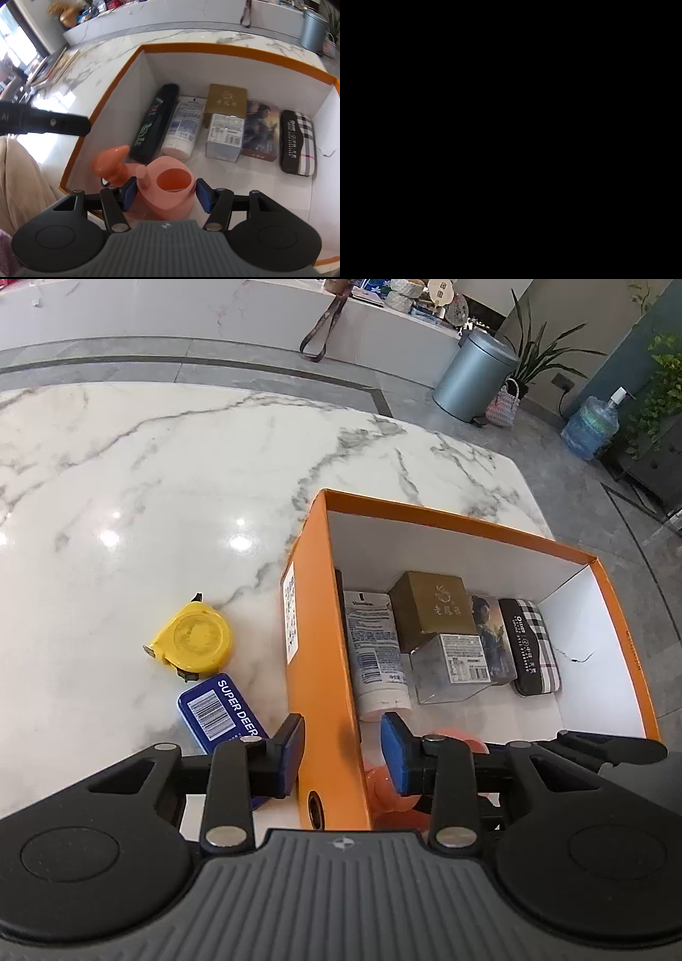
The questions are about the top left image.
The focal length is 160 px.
Point (x=60, y=140) is at a depth of 0.32 meters.
Point (x=46, y=113) has a depth from the camera of 0.09 meters.
The estimated distance from the orange cardboard box @ (x=233, y=50) to point (x=57, y=46) is 2.91 meters.
Looking through the camera, the orange cardboard box @ (x=233, y=50) is about 0.16 meters away.
From where the picture was taken, point (x=107, y=204) is about 0.08 meters away.
